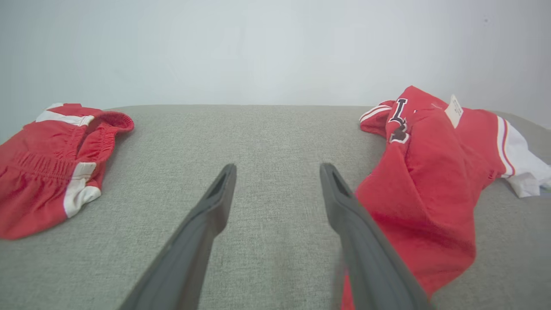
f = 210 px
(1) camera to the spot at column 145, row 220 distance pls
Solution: It's 19.3 centimetres away.
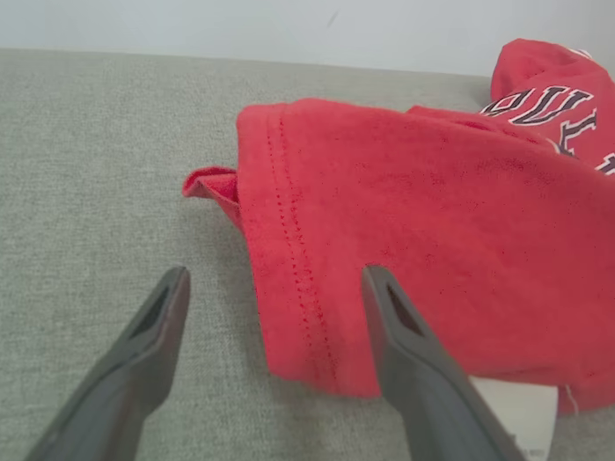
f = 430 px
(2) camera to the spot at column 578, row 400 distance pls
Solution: It's 15.8 centimetres away.
